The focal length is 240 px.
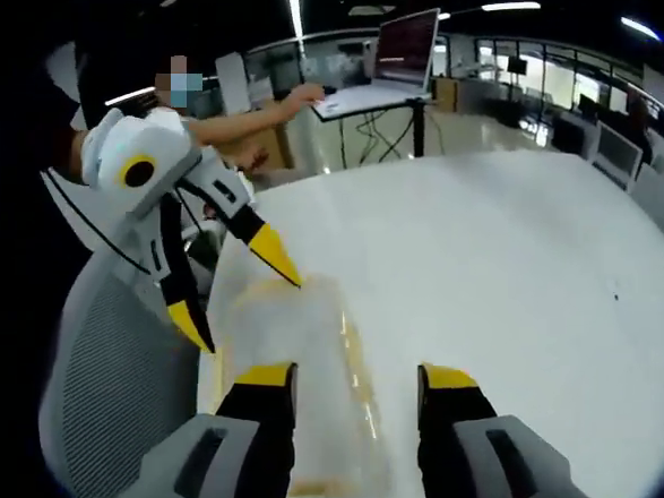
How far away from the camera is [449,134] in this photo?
2765mm

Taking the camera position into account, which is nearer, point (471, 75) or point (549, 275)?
point (549, 275)

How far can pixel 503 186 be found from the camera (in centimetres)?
38.4

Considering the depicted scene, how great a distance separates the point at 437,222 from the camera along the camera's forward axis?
33.6 centimetres

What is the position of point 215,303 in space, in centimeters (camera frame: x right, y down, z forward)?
(-16.5, 7.5, 30.3)

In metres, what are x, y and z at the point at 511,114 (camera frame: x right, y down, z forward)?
(3.405, -2.712, 3.129)

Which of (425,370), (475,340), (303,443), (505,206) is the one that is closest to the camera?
(425,370)

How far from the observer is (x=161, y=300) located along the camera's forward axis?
306 millimetres

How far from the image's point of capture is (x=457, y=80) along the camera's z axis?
3304mm

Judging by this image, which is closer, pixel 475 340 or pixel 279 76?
pixel 475 340

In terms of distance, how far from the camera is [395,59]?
503mm

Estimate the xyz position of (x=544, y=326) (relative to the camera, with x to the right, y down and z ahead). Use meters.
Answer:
(0.235, 0.084, 0.177)

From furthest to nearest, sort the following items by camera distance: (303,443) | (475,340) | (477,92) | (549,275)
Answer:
(477,92) > (549,275) > (475,340) > (303,443)

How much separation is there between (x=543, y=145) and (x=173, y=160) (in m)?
4.408

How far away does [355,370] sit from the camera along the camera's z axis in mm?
205

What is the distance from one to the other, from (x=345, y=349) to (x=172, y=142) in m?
0.233

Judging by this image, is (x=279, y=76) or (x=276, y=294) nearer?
(x=276, y=294)

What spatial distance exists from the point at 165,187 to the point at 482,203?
441mm

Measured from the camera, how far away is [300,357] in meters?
0.226

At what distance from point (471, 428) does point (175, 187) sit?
231 millimetres

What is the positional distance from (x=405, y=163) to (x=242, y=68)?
15.875 feet

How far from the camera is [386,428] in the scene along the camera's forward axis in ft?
0.520

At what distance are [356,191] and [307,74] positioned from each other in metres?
5.049
